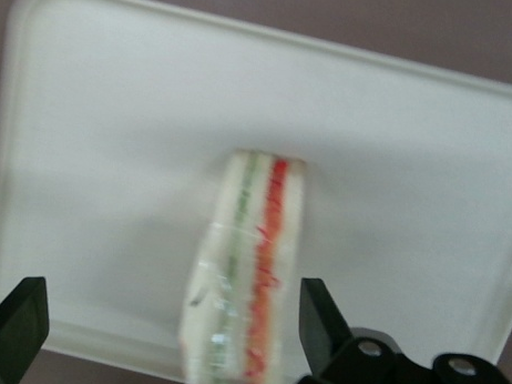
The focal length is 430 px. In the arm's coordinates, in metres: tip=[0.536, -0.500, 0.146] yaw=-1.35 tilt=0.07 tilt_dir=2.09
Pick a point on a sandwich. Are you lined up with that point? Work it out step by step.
Sandwich: at (251, 274)
Going straight down, the gripper lands at: (203, 186)
Gap right in the image ≈ 0.031 m
Gap up in the image ≈ -0.034 m
Image right, in the arm's axes = (cos(yaw), sin(yaw)) = (cos(-1.35), sin(-1.35)) = (0.219, -0.976)
Image up, in the arm's axes = (-sin(yaw), cos(yaw)) = (0.976, 0.219)
Move = gap right * image right + gap up * image up = 0.031 * (0.219, -0.976) + (-0.034) * (0.976, 0.219) = (-0.026, -0.038) m
New position = tip + move = (0.536, -0.500) + (-0.026, -0.038) = (0.510, -0.538) m
Distance to move = sqrt((-0.026)^2 + (-0.038)^2) = 0.046 m
Lined up (within 0.02 m)? 0.046 >= 0.02, so no
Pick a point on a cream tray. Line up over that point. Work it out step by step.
Cream tray: at (105, 129)
Going straight down, the gripper lands at: (203, 186)
Gap right in the image ≈ -0.066 m
Gap up in the image ≈ 0.039 m
Image right, in the arm's axes = (cos(yaw), sin(yaw)) = (cos(-1.35), sin(-1.35)) = (0.219, -0.976)
Image up, in the arm's axes = (-sin(yaw), cos(yaw)) = (0.976, 0.219)
Move = gap right * image right + gap up * image up = -0.066 * (0.219, -0.976) + 0.039 * (0.976, 0.219) = (0.024, 0.073) m
New position = tip + move = (0.536, -0.500) + (0.024, 0.073) = (0.560, -0.427) m
Distance to move = sqrt(0.024^2 + 0.073^2) = 0.077 m
Already lined up (within 0.02 m)? 0.077 >= 0.02, so no
